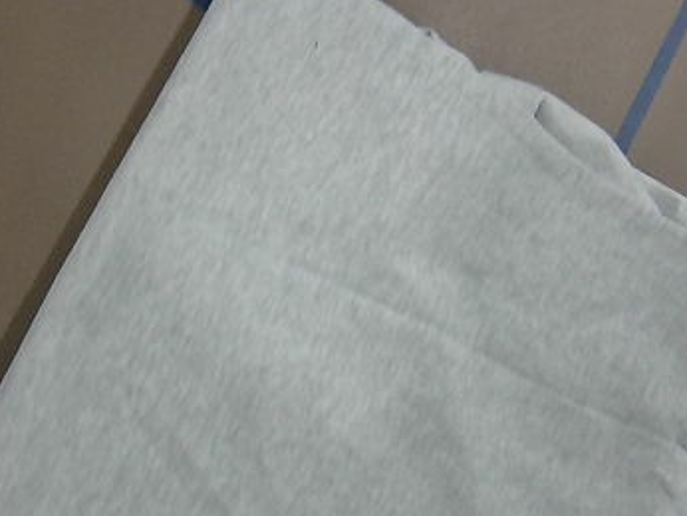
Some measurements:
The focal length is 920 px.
Operator: Work out how far the surface at (554, 437) is from the camera's viewpoint. Give it in mm. Use a full sentence.
Robot: The range from the camera to the surface at (554, 437) is 434 mm.
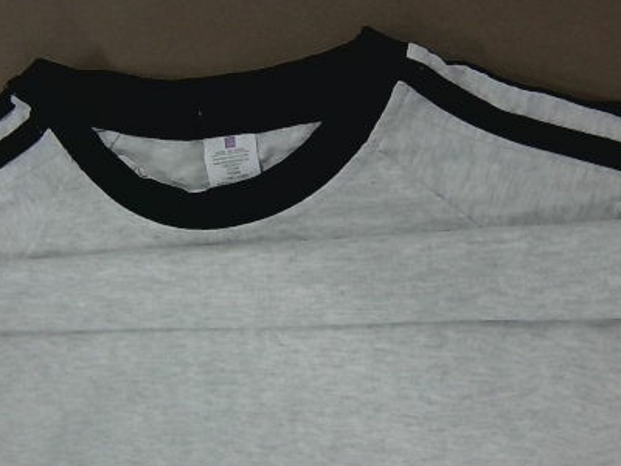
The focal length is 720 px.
Operator: Work out how far the surface at (236, 125) is from the camera's viewpoint. Give it in mm. Use a full sentence.
Robot: The range from the camera to the surface at (236, 125) is 331 mm.
